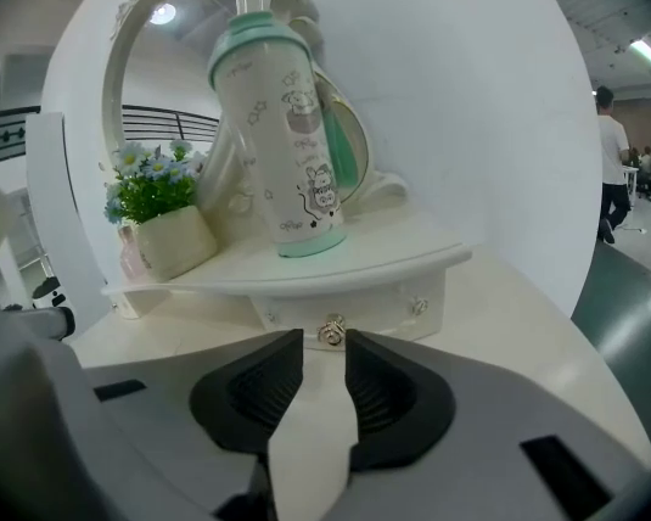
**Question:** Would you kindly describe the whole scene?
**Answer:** A gripper with black jaws faces a white vanity with a mirror, a shelf and a knobbed drawer front. On the shelf are a white cup with a mint-green lid and cartoon drawings, and a pot of blue and white flowers. A person in a white top and dark trousers is in the background on the right.

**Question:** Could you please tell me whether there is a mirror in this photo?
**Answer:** Yes, there is.

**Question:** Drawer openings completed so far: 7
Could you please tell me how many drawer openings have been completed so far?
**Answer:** So far, 7 drawer openings have been completed.

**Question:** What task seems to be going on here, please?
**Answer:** Possibly reaching for a drawer knob

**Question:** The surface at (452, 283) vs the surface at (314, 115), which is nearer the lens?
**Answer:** Going with the surface at (314, 115).

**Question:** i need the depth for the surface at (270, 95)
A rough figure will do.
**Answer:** Roughly 0.09 metres.

